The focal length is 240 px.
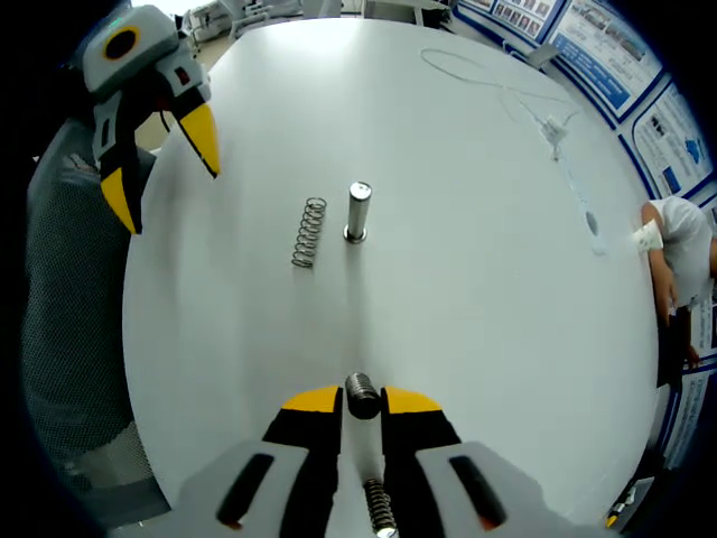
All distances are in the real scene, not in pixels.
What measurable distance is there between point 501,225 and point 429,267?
3.63 inches

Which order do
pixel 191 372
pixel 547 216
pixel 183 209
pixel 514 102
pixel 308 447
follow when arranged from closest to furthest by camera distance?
1. pixel 308 447
2. pixel 191 372
3. pixel 183 209
4. pixel 547 216
5. pixel 514 102

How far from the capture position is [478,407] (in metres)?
0.151

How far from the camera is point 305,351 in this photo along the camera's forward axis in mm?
152

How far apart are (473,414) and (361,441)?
0.089m

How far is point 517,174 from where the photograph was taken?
0.216 m

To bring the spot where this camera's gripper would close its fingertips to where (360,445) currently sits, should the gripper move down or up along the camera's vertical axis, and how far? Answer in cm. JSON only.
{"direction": "down", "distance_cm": 5.8}

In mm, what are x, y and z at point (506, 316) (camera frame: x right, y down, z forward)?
(122, 33, 172)

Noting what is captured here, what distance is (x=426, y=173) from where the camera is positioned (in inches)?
7.78

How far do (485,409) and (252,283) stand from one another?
0.680 ft

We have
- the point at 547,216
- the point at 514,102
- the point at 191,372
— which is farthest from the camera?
the point at 514,102

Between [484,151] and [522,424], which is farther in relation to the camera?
[484,151]

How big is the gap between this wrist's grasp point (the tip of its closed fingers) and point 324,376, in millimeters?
38

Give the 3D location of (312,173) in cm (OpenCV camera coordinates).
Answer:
(-4.4, -8.9, 18.6)

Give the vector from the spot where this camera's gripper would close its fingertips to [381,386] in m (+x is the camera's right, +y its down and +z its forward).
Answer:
(0.009, 0.013, 0.024)

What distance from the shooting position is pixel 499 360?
16.2 centimetres

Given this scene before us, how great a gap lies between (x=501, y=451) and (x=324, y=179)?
288 millimetres

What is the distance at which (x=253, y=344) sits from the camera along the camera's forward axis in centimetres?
14.9

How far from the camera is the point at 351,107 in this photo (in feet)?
0.703

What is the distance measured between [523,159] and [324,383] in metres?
0.335

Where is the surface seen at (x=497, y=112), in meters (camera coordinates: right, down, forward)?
(0.206, -0.251, 0.251)

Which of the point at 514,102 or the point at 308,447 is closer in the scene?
the point at 308,447

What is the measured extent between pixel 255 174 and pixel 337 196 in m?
0.080

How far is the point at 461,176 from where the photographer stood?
0.202 m

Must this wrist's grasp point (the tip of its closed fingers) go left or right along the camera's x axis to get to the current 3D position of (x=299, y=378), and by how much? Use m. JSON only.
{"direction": "left", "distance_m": 0.047}

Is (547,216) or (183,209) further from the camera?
(547,216)

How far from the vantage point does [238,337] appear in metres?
0.148
